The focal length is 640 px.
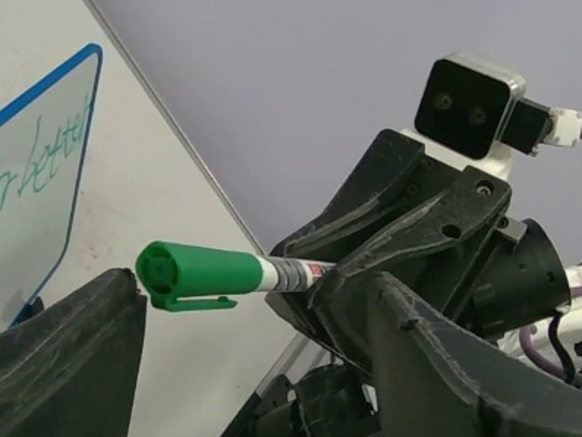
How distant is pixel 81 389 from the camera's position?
104mm

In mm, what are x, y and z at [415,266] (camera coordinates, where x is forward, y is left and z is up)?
(258, -50, -19)

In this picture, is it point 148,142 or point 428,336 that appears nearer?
point 428,336

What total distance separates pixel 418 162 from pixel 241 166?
24.44 inches

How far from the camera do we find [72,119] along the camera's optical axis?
42.8 centimetres

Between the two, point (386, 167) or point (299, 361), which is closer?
point (386, 167)

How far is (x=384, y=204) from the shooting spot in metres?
0.272

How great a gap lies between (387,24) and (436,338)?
28.75 inches

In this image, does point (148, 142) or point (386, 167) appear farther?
point (148, 142)

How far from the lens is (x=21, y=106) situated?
0.340 meters

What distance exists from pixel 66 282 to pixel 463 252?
406mm

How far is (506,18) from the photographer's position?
732mm

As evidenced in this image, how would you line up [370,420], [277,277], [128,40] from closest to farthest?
[277,277] → [370,420] → [128,40]

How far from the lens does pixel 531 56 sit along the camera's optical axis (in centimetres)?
73.5

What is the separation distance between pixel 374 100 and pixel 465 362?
0.743 m

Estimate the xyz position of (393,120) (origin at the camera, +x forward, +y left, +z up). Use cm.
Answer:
(80.9, -13.0, 12.4)

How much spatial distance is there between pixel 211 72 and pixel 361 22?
0.219 metres

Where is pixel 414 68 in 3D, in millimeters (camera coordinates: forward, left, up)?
(783, -151, 185)

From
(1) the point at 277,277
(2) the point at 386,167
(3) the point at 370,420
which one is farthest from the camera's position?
(3) the point at 370,420

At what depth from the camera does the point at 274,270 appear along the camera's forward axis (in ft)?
0.574

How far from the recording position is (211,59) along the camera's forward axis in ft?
2.846

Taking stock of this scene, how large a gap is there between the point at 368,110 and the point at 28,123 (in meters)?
0.531

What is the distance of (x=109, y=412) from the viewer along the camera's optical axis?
0.120 meters
